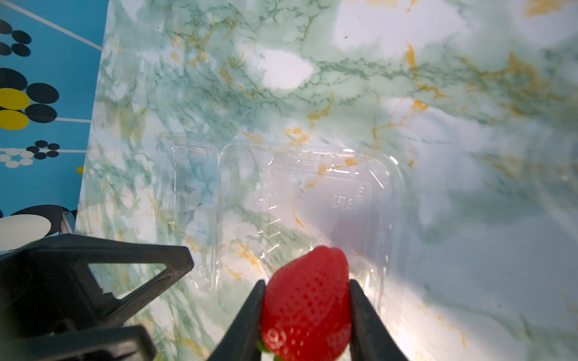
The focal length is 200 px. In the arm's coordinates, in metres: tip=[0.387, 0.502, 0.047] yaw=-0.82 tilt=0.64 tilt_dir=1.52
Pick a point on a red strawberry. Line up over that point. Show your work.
Red strawberry: pixel (306, 306)
Spot straight below the gripper: (301, 291)
Gap right in the picture ≈ 0.011 m
Gap up in the picture ≈ 0.006 m (measured parallel to the ground, though from here the point appears below the landing spot)
Picture right, in the arm's axes = (cos(yaw), sin(yaw)) = (cos(-0.82), sin(-0.82)) = (0.682, -0.731)
Picture up, in the arm's axes = (-sin(yaw), cos(yaw)) = (0.731, 0.682)
Move = gap right × picture right + gap up × picture up = 0.011 × (0.682, -0.731) + 0.006 × (0.731, 0.682) = (0.012, -0.004) m
Goal = tip + move = (0.387, 0.502) + (0.012, -0.004) = (0.399, 0.498) m
Distance to move = √(0.012² + (-0.004)²) = 0.013 m
Lined up before moving (within 0.02 m)? 0.013 < 0.02, so yes
